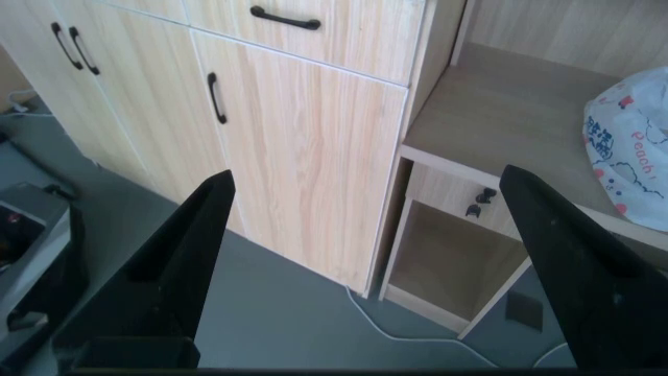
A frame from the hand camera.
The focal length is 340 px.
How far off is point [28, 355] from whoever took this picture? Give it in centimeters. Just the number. 93.2
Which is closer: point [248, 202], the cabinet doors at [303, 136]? cabinet doors at [303, 136]
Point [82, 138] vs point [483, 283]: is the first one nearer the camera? No.
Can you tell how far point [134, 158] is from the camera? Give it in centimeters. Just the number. 113.7
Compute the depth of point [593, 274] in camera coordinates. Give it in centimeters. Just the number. 8.3
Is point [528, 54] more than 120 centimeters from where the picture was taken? No.
